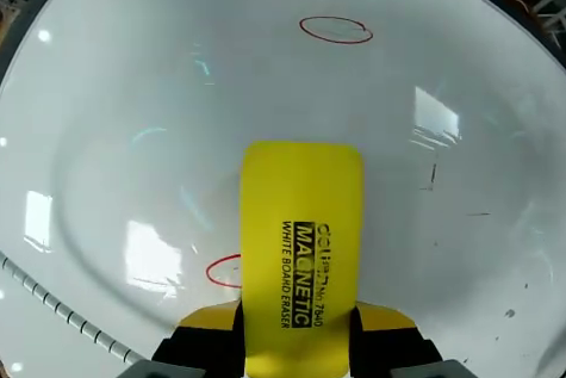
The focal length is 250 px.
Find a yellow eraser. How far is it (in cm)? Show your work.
Location: (299, 187)
Opposite edges: (242, 262), (358, 262)
Span in the image = 358 − 242 = 116 px
Physical span ≈ 4.3 cm
Depth = focal length × physical span ÷ span in the image = 250 × 4.3 ÷ 116 = 9.3 cm
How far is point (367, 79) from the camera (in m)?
0.14
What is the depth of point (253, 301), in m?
0.09
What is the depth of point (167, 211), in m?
0.12
